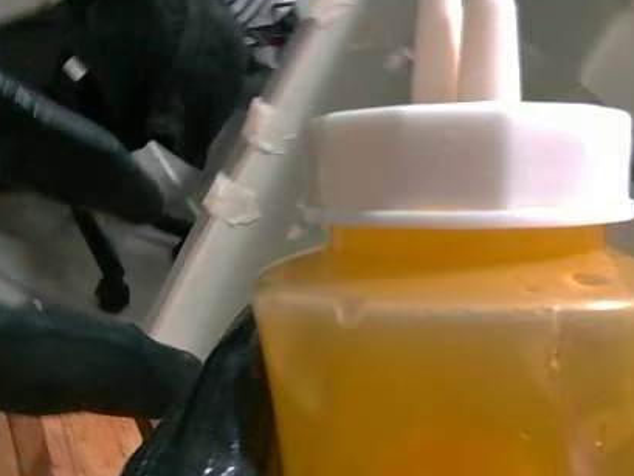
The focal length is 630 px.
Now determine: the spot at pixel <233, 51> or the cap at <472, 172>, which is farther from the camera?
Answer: Comparing the spot at pixel <233, 51> with the cap at <472, 172>, the object at greater depth is the spot at pixel <233, 51>.
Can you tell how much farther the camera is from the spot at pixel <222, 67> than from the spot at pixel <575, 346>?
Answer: The extra depth of the spot at pixel <222, 67> over the spot at pixel <575, 346> is 939 millimeters.
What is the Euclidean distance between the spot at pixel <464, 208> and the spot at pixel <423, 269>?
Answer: The distance from the spot at pixel <464, 208> to the spot at pixel <423, 269> is 7 millimeters.
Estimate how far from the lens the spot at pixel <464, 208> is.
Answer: The spot at pixel <464, 208> appears at a camera distance of 58 millimeters.
